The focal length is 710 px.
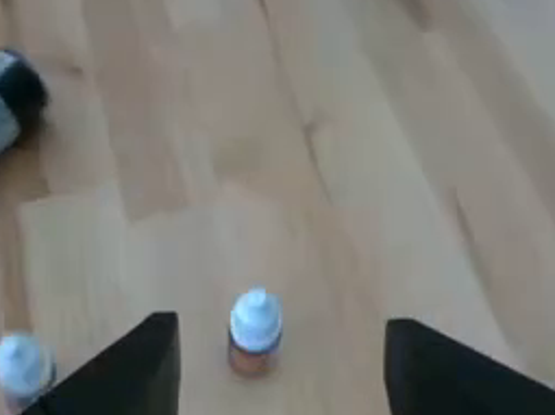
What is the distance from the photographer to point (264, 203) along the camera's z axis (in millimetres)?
306

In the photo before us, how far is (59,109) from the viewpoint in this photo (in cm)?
32.7

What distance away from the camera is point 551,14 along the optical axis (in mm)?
389

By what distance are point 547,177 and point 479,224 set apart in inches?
1.73

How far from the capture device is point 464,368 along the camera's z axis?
87mm

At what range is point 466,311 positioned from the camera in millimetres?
284

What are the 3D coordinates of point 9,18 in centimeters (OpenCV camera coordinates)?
(-14.0, -9.9, 35.9)

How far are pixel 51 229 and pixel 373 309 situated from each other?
13.7cm

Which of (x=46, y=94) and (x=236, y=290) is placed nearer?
(x=236, y=290)

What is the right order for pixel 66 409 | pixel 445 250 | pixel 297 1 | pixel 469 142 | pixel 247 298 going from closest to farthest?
pixel 66 409 < pixel 247 298 < pixel 445 250 < pixel 469 142 < pixel 297 1

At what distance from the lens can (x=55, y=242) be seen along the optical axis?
0.287m

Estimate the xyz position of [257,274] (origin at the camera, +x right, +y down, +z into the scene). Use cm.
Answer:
(-0.9, 2.8, 28.6)

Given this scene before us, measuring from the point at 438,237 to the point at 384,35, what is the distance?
12.3cm

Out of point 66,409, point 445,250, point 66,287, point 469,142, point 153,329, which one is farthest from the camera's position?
point 469,142

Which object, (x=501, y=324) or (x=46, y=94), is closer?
(x=501, y=324)

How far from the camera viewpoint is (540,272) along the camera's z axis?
0.298 meters

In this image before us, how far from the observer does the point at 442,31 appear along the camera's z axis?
37.5cm

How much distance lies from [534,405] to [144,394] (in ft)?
0.138

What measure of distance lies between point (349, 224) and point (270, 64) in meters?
0.099

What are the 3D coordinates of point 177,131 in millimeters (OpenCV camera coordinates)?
(-47, -35, 325)

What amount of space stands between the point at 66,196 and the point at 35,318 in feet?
0.191

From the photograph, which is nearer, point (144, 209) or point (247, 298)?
point (247, 298)

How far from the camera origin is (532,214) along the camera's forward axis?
1.030ft
